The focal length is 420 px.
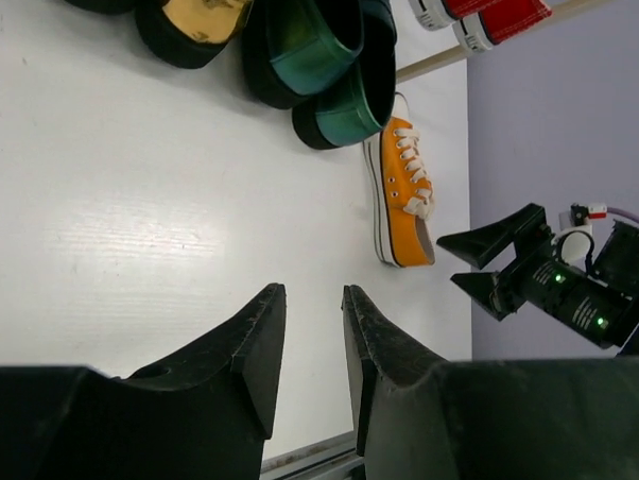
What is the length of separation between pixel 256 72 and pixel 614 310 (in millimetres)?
407

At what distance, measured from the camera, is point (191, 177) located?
0.393 meters

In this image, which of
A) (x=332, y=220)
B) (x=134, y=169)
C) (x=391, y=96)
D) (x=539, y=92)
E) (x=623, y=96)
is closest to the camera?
(x=134, y=169)

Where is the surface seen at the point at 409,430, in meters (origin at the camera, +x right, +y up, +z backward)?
(0.010, -0.022, -0.047)

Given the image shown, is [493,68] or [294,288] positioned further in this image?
[493,68]

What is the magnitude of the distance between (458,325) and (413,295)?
0.160 m

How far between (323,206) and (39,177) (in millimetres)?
297

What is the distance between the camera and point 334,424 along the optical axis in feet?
1.663

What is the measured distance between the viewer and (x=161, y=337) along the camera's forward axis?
0.363 meters

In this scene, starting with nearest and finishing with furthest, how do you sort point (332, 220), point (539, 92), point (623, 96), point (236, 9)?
point (236, 9) < point (332, 220) < point (623, 96) < point (539, 92)

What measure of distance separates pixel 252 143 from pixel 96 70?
15.6cm

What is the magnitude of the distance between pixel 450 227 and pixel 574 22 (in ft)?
1.435

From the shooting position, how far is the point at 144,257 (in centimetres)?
35.7

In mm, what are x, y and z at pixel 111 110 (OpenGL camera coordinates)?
(-172, 107, -347)

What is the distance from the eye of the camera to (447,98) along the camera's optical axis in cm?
77.2

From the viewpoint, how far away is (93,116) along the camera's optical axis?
0.337 metres

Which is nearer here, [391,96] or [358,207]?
[391,96]

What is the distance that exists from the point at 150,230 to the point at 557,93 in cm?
75.3

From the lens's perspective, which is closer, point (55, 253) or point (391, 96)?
point (55, 253)

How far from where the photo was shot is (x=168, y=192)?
0.376 metres

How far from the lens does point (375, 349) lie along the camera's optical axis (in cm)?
8.5

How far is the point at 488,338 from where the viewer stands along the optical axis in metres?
0.801

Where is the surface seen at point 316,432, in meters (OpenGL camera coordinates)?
(-0.003, -0.227, -0.484)
